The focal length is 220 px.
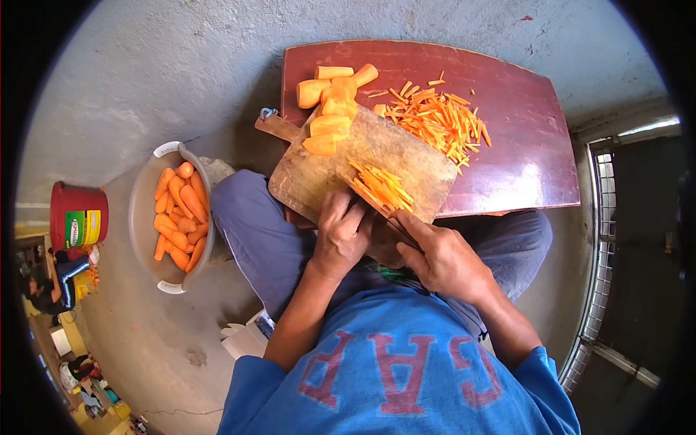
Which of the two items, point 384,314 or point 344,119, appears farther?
point 344,119

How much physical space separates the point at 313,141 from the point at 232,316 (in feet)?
3.064

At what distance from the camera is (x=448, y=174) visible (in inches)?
15.21

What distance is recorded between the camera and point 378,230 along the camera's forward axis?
1.267 feet

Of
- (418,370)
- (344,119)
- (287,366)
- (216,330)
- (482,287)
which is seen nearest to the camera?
(418,370)

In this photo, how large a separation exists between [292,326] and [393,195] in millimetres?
277

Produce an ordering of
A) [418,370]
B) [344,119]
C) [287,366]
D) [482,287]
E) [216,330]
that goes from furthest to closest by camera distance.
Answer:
[216,330] → [344,119] → [287,366] → [482,287] → [418,370]

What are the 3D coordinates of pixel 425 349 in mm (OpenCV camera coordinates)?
(88, 154, 242)

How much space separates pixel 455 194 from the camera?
421 millimetres

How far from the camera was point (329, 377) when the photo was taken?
8.06 inches

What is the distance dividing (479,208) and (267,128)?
0.468m

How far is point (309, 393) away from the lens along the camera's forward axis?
185 millimetres

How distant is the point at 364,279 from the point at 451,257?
0.757 feet

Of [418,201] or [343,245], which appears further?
[418,201]

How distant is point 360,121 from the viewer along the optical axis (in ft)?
1.243

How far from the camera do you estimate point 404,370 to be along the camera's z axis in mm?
211

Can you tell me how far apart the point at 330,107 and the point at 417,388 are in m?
0.437

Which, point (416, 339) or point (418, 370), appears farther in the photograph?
point (416, 339)

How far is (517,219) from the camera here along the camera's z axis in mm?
428

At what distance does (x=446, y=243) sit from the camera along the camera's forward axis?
0.255m

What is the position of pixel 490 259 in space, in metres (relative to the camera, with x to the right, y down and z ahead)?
(0.292, 0.069, 0.417)

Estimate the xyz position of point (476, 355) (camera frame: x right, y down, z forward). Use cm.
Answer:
(15.6, 16.6, 22.3)

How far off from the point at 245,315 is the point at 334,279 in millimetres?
796
